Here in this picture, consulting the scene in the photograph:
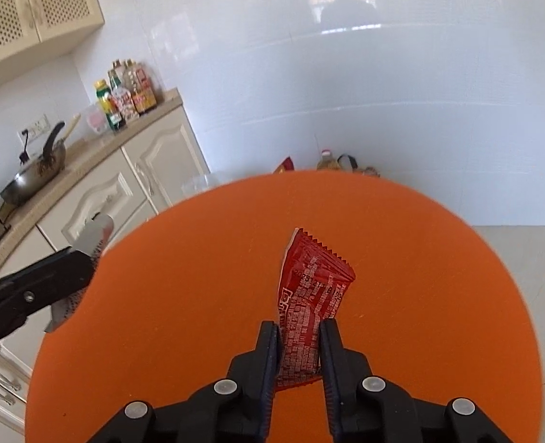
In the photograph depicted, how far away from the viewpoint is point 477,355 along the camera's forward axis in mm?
154

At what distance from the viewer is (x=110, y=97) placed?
1.018 meters

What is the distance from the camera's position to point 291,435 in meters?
0.154

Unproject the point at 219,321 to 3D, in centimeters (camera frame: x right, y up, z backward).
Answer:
(-4.9, -8.9, -25.4)

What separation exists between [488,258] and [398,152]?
3.101 feet

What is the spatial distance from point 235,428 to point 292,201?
0.331 meters

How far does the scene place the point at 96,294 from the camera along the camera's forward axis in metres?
0.350

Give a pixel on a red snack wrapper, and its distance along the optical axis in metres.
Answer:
(312, 288), 0.122 metres

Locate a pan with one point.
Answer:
(36, 173)

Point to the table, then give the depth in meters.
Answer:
[422,312], 0.200 meters

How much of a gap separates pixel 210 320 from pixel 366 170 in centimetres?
101.9

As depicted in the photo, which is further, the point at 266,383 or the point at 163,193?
the point at 163,193

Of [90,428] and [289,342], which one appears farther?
[90,428]

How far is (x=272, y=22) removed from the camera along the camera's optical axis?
2.901 feet

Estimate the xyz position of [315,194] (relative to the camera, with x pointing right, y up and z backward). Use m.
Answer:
(0.055, 0.035, -0.379)

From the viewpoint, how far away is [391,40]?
2.655 ft

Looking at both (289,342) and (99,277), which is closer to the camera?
(289,342)

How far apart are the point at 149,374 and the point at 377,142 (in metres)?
1.080

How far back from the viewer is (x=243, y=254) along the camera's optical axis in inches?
12.60

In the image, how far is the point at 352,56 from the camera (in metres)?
0.893
